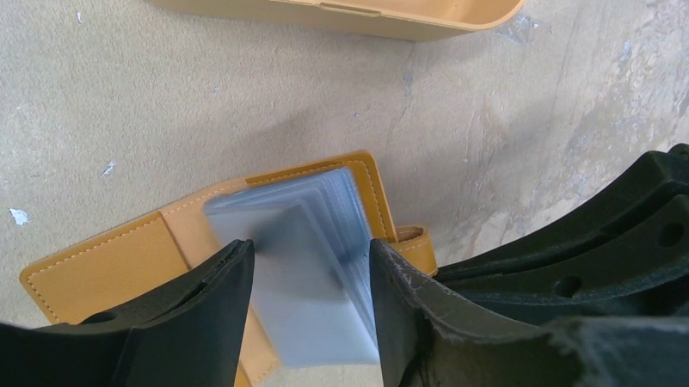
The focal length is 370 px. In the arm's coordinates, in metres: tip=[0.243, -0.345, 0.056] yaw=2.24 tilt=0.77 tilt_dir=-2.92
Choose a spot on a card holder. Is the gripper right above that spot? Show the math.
Card holder: pixel (119, 263)
Where the gripper would land: (310, 247)
Error right in the image ≈ -0.073 m
Error up in the image ≈ -0.011 m
Image right, in the arm's axes = (cos(yaw), sin(yaw)) = (cos(2.24), sin(2.24)) = (-0.620, 0.784)
Image up, in the arm's axes = (-sin(yaw), cos(yaw)) = (-0.784, -0.620)
Move = error right × image right + error up × image up = -0.073 × (-0.620, 0.784) + (-0.011) × (-0.784, -0.620) = (0.054, -0.050) m
Goal = tip + move = (0.243, -0.345) + (0.054, -0.050) = (0.297, -0.395) m
Length of the move = √(0.054² + (-0.050)²) = 0.074 m
Lined up (within 0.02 m)? 0.074 ≥ 0.02, so no
